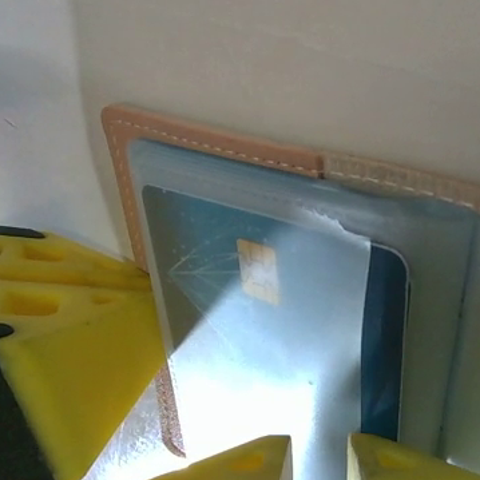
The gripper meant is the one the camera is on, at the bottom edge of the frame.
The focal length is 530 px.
How far ahead, along the approach direction, is the pale credit card near 277,313 from the gripper fingers? Answer in cm. -> 1.6
Does the hand have to go higher or lower in its camera image to point at the pale credit card near 277,313? -> up
How far must the arm move sideways so the gripper is aligned with the pale credit card near 277,313? Answer in cm. -> left by 0.8
